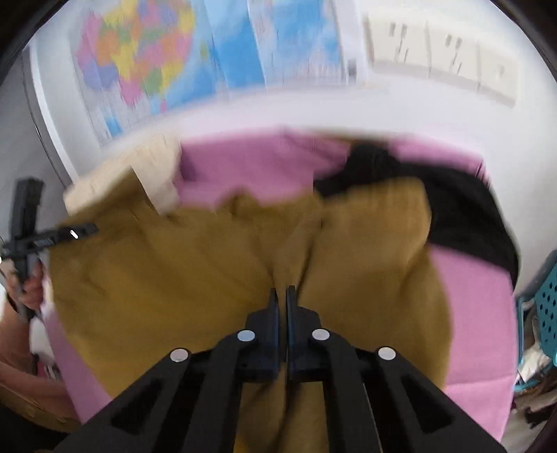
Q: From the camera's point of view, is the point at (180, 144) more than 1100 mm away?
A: Nope
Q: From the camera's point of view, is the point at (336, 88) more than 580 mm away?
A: Nope
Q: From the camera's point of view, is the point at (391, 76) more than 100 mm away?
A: Yep
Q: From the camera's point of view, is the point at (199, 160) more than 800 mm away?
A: Nope
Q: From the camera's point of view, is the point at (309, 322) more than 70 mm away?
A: Yep
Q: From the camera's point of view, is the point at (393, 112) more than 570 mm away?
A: Nope
